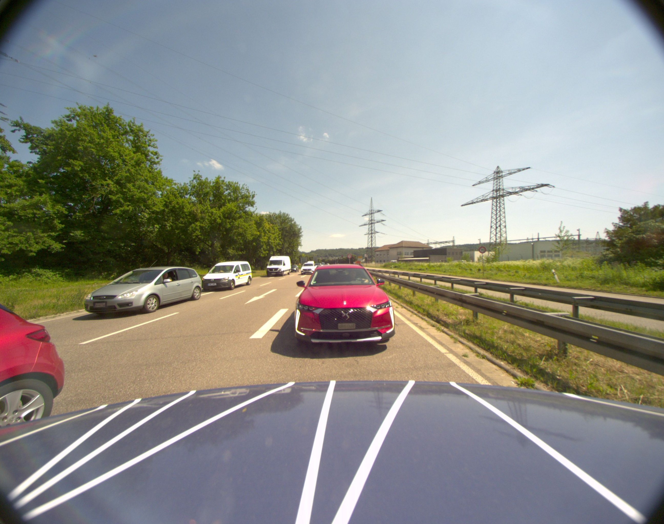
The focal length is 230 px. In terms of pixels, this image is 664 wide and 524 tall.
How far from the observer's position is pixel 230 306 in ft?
30.7

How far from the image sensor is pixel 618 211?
22.6 metres

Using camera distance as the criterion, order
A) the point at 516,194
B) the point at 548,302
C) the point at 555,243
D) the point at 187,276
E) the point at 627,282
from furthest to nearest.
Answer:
1. the point at 516,194
2. the point at 555,243
3. the point at 627,282
4. the point at 187,276
5. the point at 548,302

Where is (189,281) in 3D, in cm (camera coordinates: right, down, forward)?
(-629, 74, 1023)

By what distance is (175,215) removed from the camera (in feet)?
72.3

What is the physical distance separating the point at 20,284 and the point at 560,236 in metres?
46.3

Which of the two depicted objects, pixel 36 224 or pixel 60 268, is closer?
pixel 36 224

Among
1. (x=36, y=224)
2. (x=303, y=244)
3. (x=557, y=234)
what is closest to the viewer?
(x=36, y=224)

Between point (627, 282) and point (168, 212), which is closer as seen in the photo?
point (627, 282)

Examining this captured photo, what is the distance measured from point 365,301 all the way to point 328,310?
0.72 meters

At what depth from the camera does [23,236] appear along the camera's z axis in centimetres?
1451

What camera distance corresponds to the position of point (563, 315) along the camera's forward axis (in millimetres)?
6625

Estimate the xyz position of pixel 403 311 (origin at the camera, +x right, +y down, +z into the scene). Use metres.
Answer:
(2.25, 1.51, 7.53)

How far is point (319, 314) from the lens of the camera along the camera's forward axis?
3859 mm

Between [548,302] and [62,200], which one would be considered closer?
[548,302]

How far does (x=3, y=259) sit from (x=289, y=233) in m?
44.5

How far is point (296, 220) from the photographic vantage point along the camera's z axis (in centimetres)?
5385

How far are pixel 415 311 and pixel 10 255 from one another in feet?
74.6

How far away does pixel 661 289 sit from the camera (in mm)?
11748

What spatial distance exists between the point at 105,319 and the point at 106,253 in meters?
16.6

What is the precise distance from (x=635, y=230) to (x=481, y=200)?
42.9 meters

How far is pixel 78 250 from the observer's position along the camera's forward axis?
21567mm

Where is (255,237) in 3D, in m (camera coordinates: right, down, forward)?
(-10.92, -3.81, 32.69)
